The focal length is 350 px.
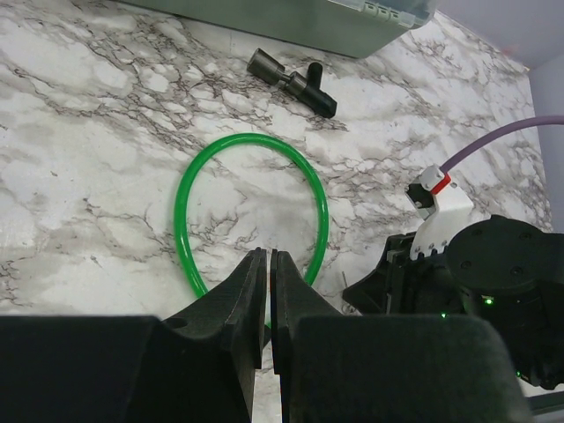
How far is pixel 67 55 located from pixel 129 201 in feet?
0.50

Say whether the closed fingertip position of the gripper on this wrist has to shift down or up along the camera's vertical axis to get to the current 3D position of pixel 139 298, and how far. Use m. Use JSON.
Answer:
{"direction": "down", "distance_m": 0.057}

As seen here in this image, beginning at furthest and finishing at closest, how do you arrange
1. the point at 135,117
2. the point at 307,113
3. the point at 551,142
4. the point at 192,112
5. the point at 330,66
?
the point at 551,142 > the point at 330,66 > the point at 307,113 > the point at 192,112 > the point at 135,117

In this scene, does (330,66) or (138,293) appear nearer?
(138,293)

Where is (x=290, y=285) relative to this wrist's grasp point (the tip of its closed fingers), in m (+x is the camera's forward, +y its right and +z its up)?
(-0.049, 0.008, -0.001)

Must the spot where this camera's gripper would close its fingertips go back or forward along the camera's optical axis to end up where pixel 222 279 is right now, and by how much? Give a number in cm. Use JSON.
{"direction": "back", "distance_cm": 4.5}

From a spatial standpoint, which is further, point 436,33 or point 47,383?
point 436,33

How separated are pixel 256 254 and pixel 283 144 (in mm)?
298

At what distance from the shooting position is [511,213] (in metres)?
0.66

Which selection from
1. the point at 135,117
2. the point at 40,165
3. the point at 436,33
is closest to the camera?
the point at 40,165

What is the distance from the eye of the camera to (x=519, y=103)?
0.77 meters

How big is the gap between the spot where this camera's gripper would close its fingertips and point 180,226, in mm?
208

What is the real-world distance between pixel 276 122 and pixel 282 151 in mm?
39

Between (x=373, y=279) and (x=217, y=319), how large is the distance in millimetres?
307

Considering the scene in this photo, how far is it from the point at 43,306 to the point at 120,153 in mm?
149

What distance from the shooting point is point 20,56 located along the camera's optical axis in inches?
12.15

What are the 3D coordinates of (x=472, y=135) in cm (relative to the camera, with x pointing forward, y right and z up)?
(64.5, 35.4, 15.2)

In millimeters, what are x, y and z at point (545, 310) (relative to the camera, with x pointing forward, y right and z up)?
(202, 154, -56)

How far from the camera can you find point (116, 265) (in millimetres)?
313

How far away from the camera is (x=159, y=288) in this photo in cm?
32.7

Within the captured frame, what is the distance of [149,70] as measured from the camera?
364 millimetres

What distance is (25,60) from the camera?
31.0 centimetres

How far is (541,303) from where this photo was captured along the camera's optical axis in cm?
19.9

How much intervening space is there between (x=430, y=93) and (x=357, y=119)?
198 mm

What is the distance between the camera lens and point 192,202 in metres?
0.36

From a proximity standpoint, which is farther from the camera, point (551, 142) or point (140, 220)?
point (551, 142)

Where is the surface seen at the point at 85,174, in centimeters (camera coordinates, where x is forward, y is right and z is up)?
(31.5, -18.3, 3.8)
